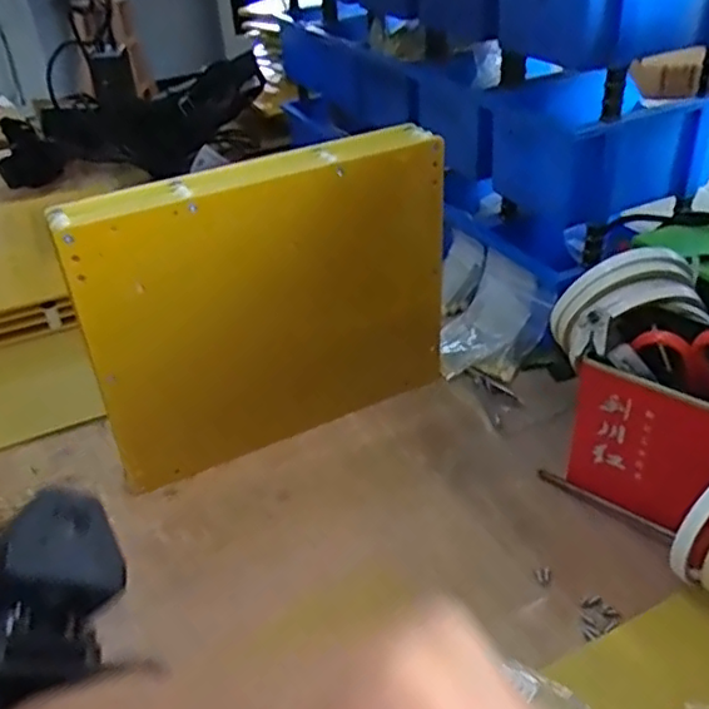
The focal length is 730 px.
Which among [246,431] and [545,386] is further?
[545,386]

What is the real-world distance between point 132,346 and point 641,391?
0.298 m

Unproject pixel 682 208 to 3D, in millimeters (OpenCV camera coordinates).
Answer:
(256, -114, 571)

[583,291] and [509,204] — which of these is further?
[509,204]

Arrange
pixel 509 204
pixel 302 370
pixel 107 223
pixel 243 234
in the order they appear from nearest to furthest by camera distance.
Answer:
pixel 107 223, pixel 243 234, pixel 302 370, pixel 509 204

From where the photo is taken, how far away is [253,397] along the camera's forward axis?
0.498 m

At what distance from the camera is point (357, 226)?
0.468 meters

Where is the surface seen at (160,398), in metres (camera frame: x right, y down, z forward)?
(-0.123, 0.028, 0.463)

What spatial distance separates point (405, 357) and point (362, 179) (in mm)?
147

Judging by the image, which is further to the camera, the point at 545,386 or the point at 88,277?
the point at 545,386

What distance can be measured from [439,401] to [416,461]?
0.224 ft

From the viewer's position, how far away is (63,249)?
1.286ft

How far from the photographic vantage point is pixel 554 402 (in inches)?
21.45

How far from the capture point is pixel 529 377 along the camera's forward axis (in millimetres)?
572

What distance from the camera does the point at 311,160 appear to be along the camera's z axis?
45.0 cm

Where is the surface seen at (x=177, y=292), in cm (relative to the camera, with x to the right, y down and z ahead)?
(-10.5, -3.7, 43.3)

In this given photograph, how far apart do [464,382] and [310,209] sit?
7.76 inches

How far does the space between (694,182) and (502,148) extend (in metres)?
0.149

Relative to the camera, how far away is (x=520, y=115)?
1.940 feet

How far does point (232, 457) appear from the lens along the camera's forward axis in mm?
513

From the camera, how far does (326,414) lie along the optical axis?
1.757 ft

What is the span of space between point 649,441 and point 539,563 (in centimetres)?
9.5

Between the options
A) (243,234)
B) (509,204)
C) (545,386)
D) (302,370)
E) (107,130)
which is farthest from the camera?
(107,130)
